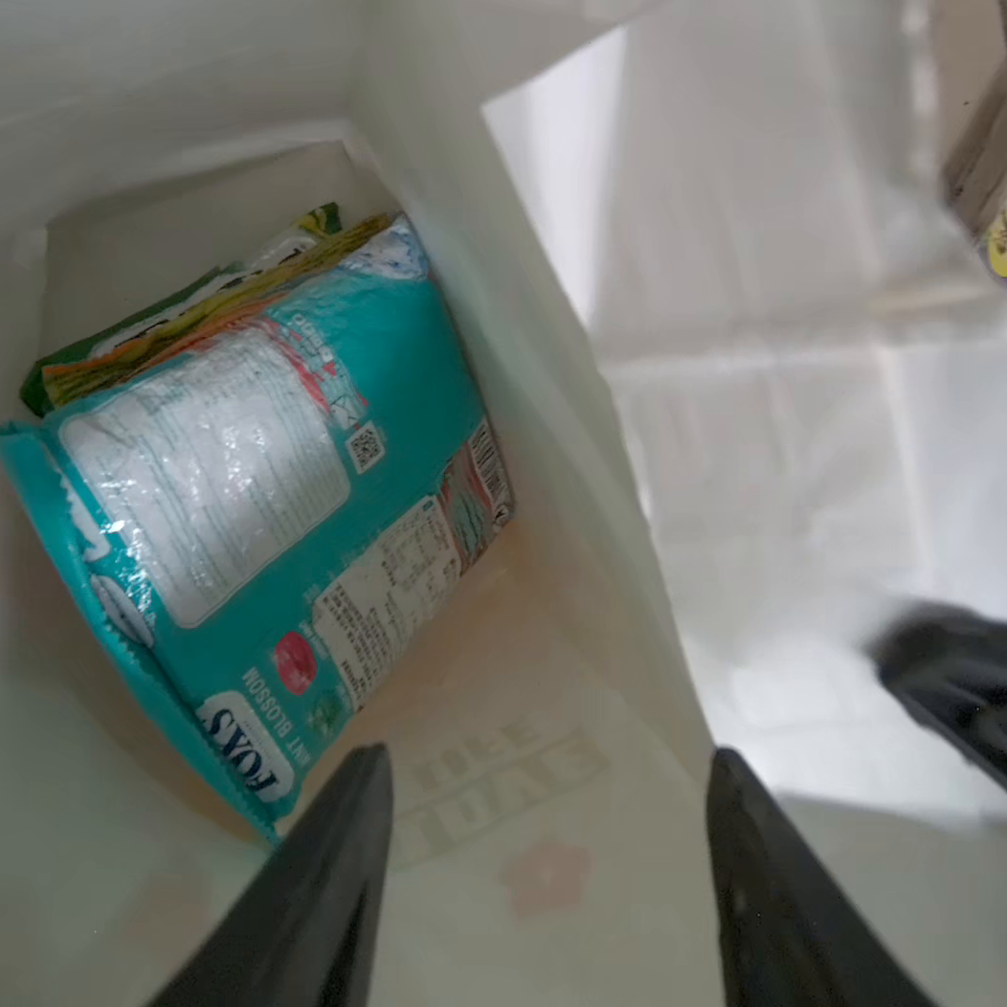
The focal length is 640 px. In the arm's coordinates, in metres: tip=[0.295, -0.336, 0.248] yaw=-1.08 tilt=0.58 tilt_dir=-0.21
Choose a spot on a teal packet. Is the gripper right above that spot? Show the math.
Teal packet: pixel (264, 502)
Spot straight below the gripper: (383, 566)
Error right in the image ≈ -0.036 m
Error up in the image ≈ 0.025 m
Image right, in the arm's axes = (cos(yaw), sin(yaw)) = (cos(-1.08), sin(-1.08)) = (0.471, -0.882)
Image up, in the arm's axes = (-sin(yaw), cos(yaw)) = (0.882, 0.471)
Move = error right × image right + error up × image up = -0.036 × (0.471, -0.882) + 0.025 × (0.882, 0.471) = (0.005, 0.044) m
New position = tip + move = (0.295, -0.336) + (0.005, 0.044) = (0.300, -0.292) m
Length of the move = √(0.005² + 0.044²) = 0.044 m
Lined up (within 0.02 m)? 0.044 ≥ 0.02, so no
